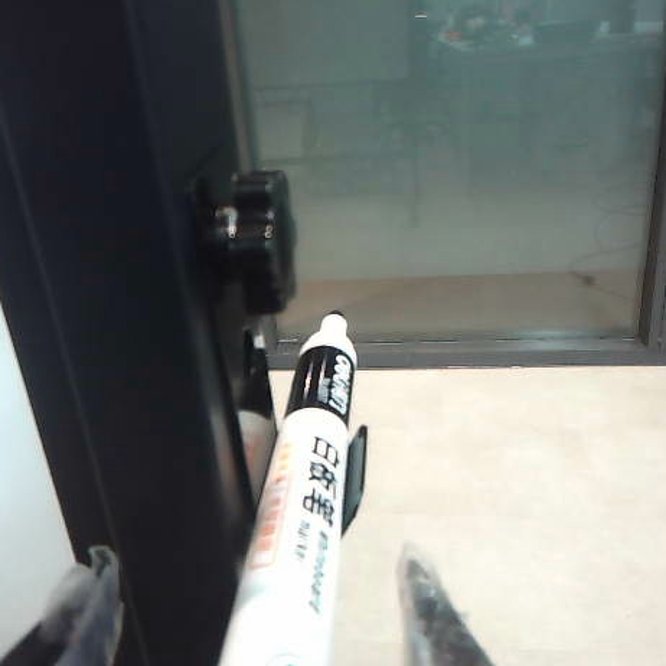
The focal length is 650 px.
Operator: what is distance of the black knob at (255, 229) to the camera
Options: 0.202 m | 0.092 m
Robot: 0.092 m
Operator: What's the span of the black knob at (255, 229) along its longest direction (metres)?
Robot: 0.021 m
